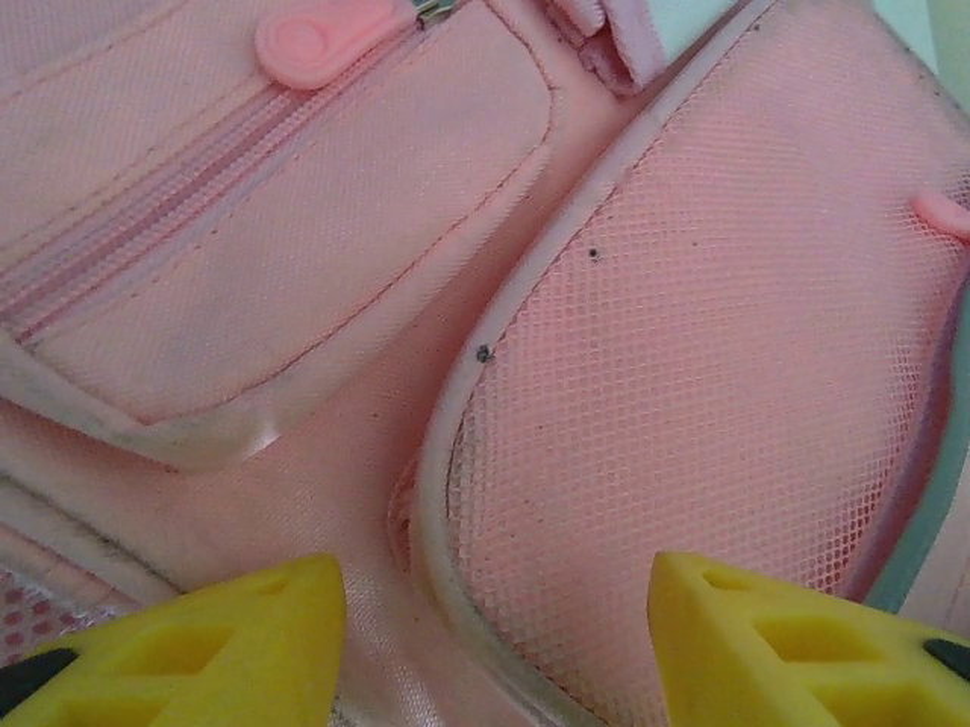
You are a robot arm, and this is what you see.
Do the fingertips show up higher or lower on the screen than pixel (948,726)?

higher

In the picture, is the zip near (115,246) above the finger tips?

yes

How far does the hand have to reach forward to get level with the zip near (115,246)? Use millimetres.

20 millimetres

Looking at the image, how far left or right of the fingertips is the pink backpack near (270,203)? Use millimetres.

39 millimetres to the left

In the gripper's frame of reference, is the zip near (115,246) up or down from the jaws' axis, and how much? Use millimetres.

48 millimetres up

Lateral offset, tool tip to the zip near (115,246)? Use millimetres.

58 millimetres to the left

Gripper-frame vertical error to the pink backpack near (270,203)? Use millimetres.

51 millimetres up

